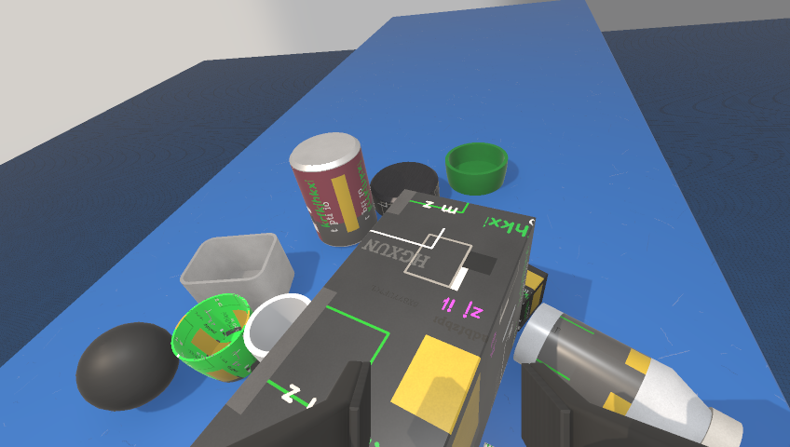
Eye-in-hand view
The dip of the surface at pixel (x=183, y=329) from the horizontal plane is 87°.
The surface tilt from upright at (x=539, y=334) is 62°.
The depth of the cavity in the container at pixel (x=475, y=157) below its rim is 2.5 cm.
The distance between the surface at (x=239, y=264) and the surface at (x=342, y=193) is 14.4 cm.
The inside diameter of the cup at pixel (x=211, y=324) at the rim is 5.8 cm.
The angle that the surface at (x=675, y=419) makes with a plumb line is 46°.
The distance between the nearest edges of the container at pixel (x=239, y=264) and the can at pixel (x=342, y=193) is 4.6 cm.
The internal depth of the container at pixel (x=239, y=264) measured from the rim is 5.1 cm.
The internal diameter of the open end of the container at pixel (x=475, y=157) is 6.9 cm.
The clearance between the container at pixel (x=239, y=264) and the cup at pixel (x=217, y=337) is 1.1 cm.
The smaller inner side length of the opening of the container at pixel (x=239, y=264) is 5.6 cm.
